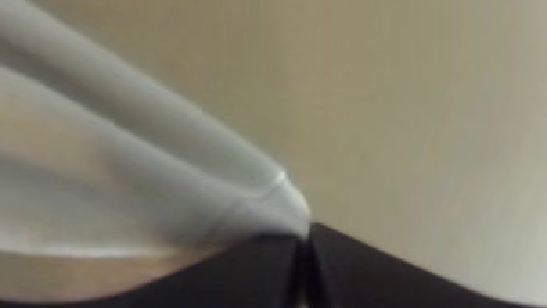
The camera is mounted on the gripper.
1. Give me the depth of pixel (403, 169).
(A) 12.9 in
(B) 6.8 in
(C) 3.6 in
A
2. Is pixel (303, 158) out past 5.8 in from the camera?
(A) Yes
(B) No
A
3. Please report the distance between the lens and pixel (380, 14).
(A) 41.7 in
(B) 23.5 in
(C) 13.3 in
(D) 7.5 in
C
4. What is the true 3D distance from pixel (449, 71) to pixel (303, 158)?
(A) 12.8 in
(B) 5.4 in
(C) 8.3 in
B
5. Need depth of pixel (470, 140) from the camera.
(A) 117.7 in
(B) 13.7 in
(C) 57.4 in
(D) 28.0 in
B
